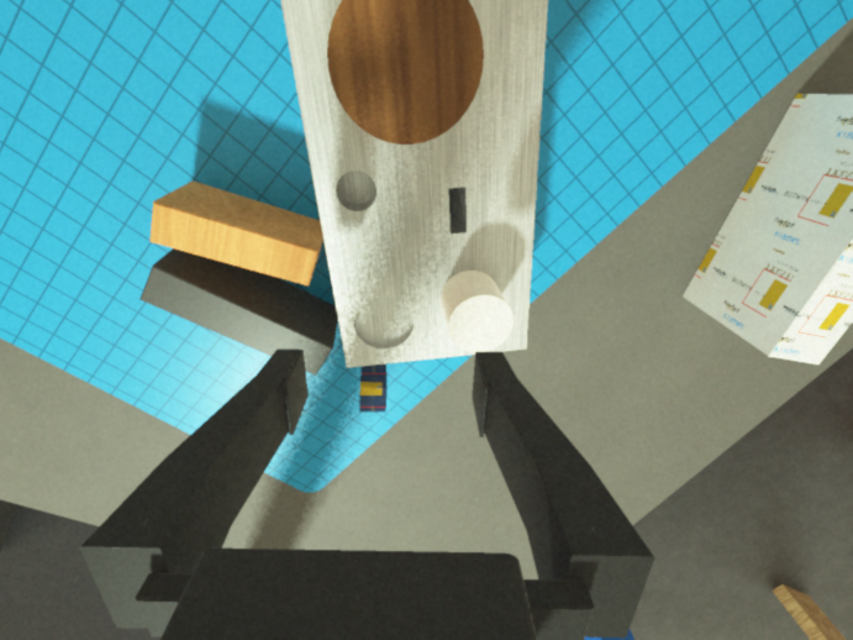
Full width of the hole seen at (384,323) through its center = 3.4 centimetres
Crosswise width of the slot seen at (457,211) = 0.9 centimetres
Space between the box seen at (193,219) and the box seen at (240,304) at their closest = 1.3 centimetres
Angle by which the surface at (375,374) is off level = 90 deg
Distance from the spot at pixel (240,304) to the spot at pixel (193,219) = 5.2 centimetres
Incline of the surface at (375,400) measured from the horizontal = 0 deg
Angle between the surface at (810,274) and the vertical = 0 deg
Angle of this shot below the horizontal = 60 deg
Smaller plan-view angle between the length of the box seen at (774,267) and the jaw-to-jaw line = 78 deg
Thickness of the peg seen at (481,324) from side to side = 3.2 centimetres
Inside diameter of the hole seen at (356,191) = 2.0 centimetres
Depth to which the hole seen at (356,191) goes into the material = 1.4 centimetres
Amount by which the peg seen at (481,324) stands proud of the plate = 3.0 centimetres
